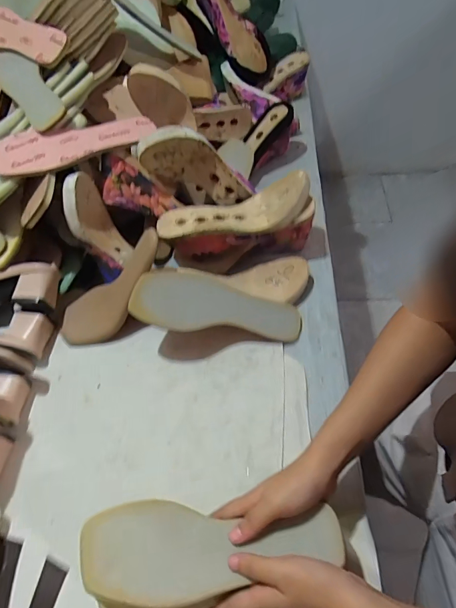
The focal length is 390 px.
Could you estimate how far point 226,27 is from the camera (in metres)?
0.780

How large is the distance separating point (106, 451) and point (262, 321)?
273 millimetres

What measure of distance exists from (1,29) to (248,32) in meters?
0.457

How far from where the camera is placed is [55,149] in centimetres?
55.8

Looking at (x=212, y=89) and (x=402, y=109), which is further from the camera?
(x=402, y=109)

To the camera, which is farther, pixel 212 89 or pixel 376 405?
pixel 212 89

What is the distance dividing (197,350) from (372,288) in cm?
105.3

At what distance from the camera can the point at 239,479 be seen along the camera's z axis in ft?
1.561

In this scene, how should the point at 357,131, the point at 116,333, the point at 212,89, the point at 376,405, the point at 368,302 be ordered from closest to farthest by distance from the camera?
the point at 376,405 → the point at 116,333 → the point at 212,89 → the point at 368,302 → the point at 357,131

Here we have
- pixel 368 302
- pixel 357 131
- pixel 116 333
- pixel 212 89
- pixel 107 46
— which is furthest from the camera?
pixel 357 131

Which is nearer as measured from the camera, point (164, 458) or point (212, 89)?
point (164, 458)

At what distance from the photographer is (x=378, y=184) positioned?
1.654m

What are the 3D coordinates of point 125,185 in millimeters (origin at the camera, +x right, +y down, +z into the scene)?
(-158, -182, 592)

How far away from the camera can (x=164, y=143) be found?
557 mm

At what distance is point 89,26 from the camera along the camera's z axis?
2.109 ft

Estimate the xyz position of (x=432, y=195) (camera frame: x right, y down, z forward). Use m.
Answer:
(0.866, -0.459, 1.628)

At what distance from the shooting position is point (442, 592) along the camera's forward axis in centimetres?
52.1

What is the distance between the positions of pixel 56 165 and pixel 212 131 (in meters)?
0.307

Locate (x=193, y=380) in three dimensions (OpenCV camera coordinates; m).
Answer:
(-0.049, 0.110, 0.553)

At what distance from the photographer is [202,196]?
0.677 meters

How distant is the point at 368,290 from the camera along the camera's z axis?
1449 millimetres

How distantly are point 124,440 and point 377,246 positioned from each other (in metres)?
1.310

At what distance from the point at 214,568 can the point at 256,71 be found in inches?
35.40
